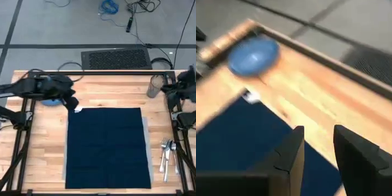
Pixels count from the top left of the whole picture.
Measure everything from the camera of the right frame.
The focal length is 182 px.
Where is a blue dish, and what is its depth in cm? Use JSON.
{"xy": [253, 56], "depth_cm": 73.0}
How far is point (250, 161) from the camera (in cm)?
49.1
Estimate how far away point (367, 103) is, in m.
0.518
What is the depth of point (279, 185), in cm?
3.9
